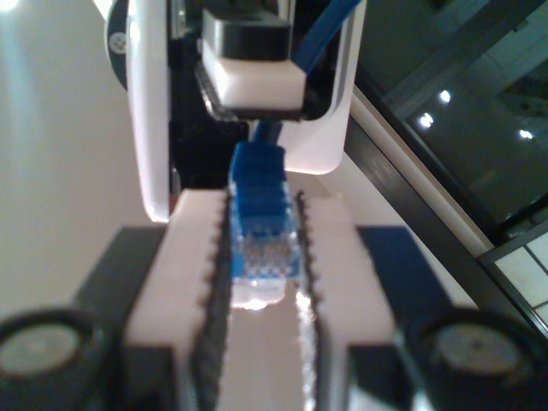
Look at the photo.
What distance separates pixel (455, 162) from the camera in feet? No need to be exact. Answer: 9
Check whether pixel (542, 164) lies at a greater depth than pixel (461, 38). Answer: Yes
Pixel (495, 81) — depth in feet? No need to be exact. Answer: 9
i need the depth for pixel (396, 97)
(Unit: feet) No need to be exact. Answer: 8
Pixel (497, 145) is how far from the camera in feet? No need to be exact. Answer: 9
